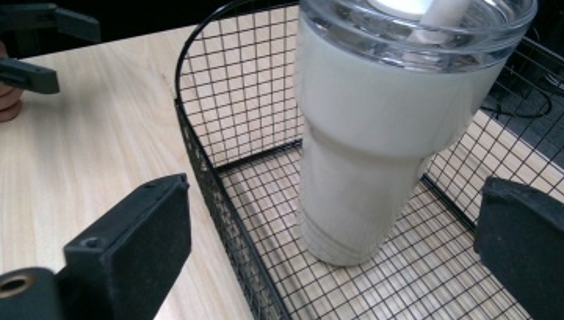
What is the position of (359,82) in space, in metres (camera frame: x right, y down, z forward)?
(0.032, -0.032, 0.138)

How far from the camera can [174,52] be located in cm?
49.1

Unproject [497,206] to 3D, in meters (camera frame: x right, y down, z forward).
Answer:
(0.055, 0.012, 0.083)

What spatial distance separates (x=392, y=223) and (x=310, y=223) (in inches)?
2.29

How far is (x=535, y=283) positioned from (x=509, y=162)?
0.354 m

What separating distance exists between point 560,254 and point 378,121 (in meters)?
0.091

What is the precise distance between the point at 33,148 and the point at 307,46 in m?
0.340

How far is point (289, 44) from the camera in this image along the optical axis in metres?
0.515

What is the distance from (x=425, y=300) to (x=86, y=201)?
30.6cm

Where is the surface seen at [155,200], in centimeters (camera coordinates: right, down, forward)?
(-2.9, 0.9, 7.9)

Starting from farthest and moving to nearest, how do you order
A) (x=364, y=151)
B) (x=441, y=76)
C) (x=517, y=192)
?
(x=364, y=151) > (x=441, y=76) > (x=517, y=192)

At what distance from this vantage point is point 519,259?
7.5 cm

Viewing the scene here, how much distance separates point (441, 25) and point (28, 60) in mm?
529

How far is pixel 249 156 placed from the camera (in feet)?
1.151

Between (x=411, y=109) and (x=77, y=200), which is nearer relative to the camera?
(x=411, y=109)

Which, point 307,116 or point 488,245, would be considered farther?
point 307,116

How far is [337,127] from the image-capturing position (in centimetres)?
16.0

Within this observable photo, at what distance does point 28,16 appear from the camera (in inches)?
13.67

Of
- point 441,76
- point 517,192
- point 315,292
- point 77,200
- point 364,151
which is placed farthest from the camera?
point 77,200

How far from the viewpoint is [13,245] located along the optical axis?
0.945ft

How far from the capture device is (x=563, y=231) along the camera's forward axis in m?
0.064

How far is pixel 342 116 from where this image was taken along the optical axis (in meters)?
0.154
